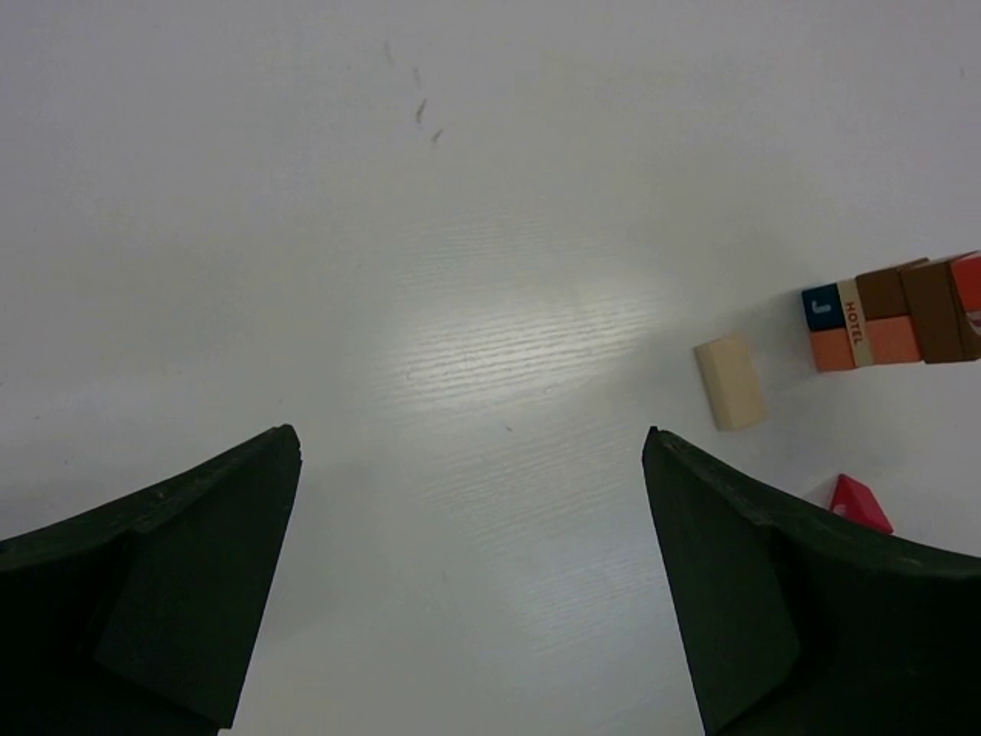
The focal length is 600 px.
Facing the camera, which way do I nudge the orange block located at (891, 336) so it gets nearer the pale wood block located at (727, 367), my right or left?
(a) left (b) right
b
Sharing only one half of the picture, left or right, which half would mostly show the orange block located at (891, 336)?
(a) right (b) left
a
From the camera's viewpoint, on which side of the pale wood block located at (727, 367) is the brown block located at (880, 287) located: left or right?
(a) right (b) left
a
